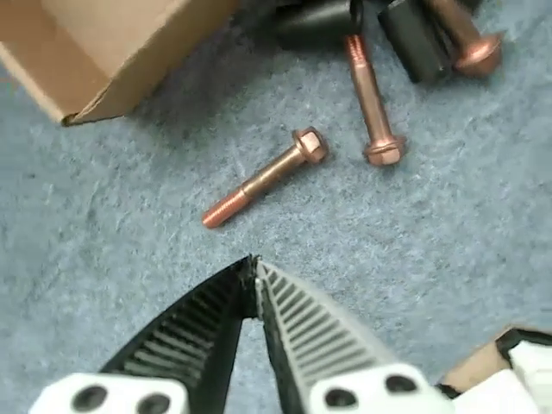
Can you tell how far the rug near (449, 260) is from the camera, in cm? 19.9 cm
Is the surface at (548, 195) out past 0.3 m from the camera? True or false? false
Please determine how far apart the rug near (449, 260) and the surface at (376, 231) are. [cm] 4.0 cm
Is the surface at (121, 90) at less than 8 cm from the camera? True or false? false
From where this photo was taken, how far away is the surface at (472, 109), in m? 0.175 m
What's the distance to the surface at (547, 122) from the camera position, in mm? 173 mm
